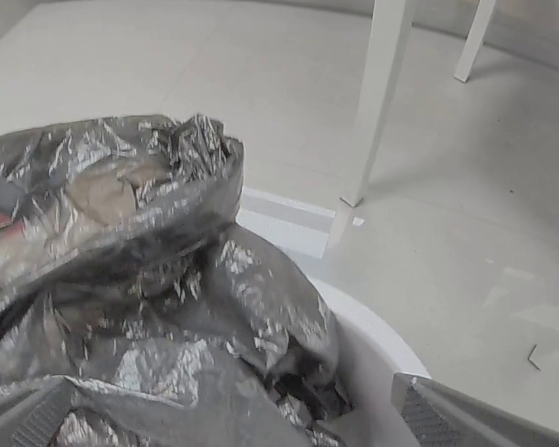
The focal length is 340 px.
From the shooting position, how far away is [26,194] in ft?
0.483

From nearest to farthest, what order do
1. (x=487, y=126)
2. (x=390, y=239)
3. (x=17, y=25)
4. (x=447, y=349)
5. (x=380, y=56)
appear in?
(x=380, y=56), (x=447, y=349), (x=390, y=239), (x=487, y=126), (x=17, y=25)

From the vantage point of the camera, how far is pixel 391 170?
1.670 feet

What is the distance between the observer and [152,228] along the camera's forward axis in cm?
13.5

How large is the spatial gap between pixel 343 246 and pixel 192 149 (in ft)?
1.026

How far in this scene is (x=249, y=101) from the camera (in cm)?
58.4

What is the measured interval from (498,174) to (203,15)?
715 millimetres

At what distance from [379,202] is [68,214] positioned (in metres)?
0.418

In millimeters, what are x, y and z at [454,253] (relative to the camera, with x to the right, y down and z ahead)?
(241, 41, 448)

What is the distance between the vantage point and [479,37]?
1.667 feet

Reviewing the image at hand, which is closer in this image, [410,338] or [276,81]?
[410,338]

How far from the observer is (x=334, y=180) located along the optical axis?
503 millimetres

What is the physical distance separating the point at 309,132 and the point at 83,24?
0.746 meters

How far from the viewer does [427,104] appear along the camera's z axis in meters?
0.571

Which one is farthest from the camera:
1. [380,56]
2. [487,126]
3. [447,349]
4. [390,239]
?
[487,126]

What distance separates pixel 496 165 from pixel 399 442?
1.600 ft

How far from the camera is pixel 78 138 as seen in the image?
6.79 inches

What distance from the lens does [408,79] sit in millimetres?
601

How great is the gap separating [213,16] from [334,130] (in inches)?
17.99

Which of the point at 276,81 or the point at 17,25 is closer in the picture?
the point at 276,81

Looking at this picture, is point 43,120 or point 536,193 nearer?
point 536,193

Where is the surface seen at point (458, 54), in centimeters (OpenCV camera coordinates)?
(38.6, -34.7, 63.7)

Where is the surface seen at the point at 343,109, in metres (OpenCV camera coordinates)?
(0.112, -0.192, 0.567)
